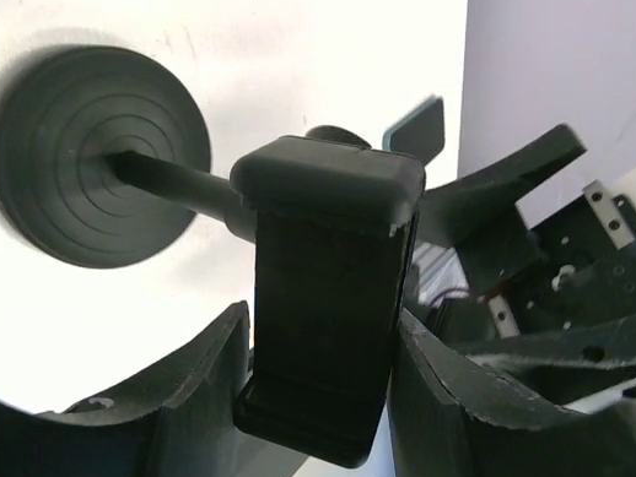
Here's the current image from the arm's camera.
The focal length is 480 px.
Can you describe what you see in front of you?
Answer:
My two dark gripper fingers are around a black, slab-shaped piece in the middle of the view. A black rod leads from behind it to a round disc with ring-shaped ridges on the left, over a pale surface. More dark mechanical parts are at the right, with a blurry background beyond them.
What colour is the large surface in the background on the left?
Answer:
White or off-white
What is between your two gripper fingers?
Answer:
A black slab-shaped piece
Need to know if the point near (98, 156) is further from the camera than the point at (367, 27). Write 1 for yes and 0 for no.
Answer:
0
